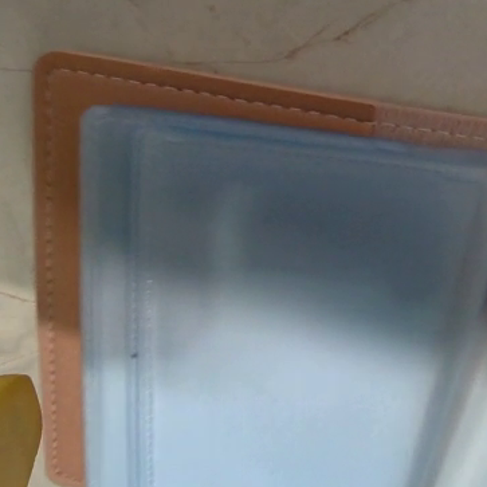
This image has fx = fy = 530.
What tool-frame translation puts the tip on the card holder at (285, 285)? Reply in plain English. 0.3 cm to the right, 2.0 cm up and 0.8 cm forward, relative to the hand.
